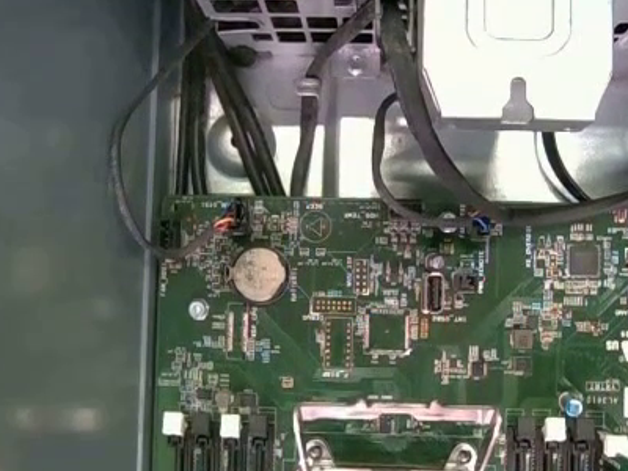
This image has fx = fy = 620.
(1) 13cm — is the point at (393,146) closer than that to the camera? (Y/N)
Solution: N
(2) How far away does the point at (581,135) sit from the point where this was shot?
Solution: Approximately 24.5cm
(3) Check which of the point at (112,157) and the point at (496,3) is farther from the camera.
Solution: The point at (112,157)
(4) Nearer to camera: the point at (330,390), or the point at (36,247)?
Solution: The point at (36,247)
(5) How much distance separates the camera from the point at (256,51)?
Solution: Approximately 26.1cm
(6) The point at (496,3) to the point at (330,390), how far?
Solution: Approximately 14.6cm
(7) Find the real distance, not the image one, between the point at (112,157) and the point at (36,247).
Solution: Approximately 5.2cm
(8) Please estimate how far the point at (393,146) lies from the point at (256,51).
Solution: Approximately 6.9cm
